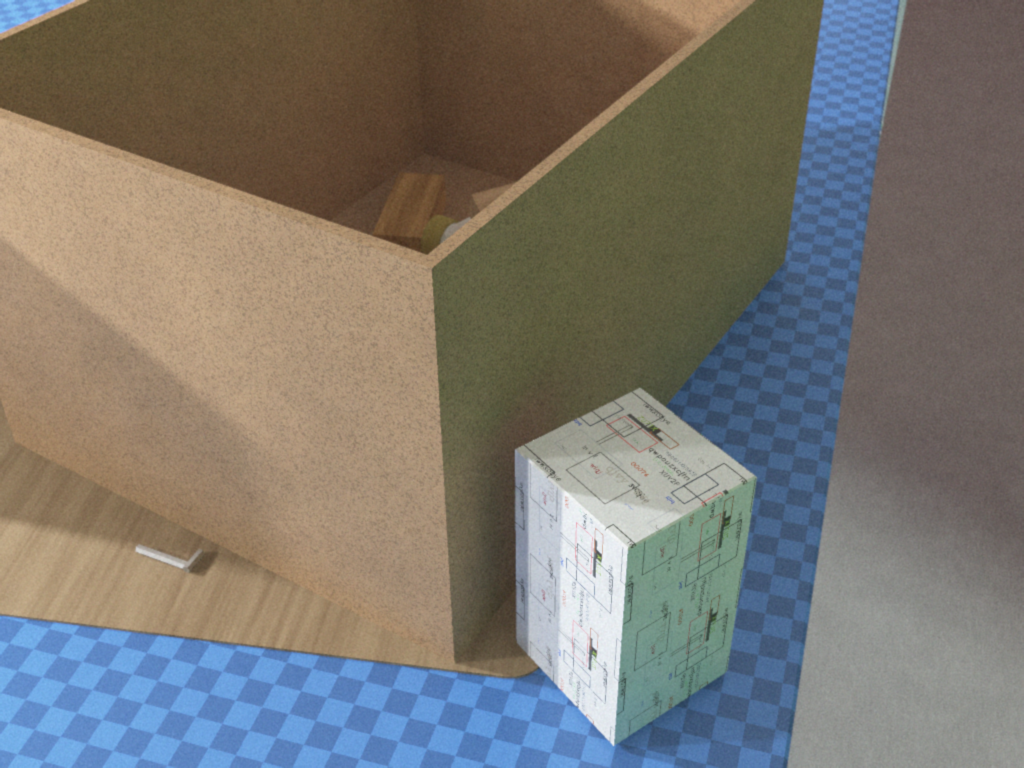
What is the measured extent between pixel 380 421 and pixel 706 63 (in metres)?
0.25

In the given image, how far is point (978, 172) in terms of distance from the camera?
7.885 ft

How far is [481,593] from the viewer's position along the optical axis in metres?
0.59

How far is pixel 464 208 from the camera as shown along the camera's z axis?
90.3 cm

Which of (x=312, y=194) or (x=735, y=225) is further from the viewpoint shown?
(x=312, y=194)

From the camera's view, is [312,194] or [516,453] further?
[312,194]

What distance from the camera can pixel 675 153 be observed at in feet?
2.02

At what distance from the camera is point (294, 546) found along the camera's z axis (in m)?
0.61

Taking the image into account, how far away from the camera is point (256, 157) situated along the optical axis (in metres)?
0.80

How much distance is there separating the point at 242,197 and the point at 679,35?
398 millimetres

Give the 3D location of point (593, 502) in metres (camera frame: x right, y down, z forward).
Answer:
(0.032, 0.046, 0.493)

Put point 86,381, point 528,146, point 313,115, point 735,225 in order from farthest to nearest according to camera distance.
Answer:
point 528,146 → point 313,115 → point 735,225 → point 86,381

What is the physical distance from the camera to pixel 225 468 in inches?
23.72

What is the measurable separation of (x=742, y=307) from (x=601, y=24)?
207 millimetres

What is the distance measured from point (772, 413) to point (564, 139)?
272 mm

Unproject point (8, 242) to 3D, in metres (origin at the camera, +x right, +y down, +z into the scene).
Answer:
(-0.239, -0.067, 0.597)

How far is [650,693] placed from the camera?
1.789 feet
